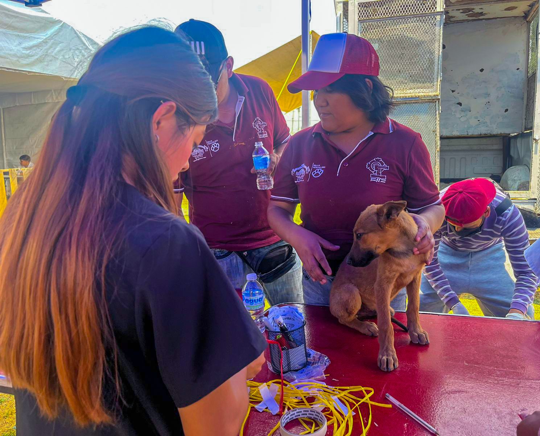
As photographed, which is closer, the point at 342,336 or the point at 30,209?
the point at 30,209

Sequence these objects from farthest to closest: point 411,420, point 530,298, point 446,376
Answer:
1. point 530,298
2. point 446,376
3. point 411,420

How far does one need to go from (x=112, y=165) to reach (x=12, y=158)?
10.7 meters

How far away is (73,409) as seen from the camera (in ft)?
2.52

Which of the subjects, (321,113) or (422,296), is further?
(422,296)

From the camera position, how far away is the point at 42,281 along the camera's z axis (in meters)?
0.73

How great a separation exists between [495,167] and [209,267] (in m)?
10.5

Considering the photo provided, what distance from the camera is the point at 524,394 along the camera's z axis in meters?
1.45

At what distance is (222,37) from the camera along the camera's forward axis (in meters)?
2.43

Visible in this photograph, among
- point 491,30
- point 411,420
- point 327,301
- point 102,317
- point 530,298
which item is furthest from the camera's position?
point 491,30

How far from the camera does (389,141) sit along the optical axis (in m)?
2.08

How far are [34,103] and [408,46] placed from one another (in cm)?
805

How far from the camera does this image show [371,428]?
1299mm

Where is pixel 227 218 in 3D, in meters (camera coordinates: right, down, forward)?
(-0.30, 0.00, 2.71)

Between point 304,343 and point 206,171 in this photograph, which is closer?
point 304,343

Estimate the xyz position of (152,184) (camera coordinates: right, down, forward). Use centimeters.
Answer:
(-25, -7, 83)

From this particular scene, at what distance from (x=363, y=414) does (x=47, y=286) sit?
1141 millimetres

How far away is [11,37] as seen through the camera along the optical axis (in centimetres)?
622

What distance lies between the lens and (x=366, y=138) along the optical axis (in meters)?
2.12

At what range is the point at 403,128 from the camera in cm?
213

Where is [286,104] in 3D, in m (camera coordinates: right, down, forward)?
(0.50, -3.46, 11.81)

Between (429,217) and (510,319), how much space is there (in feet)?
2.38

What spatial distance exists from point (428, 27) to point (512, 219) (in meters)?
4.39
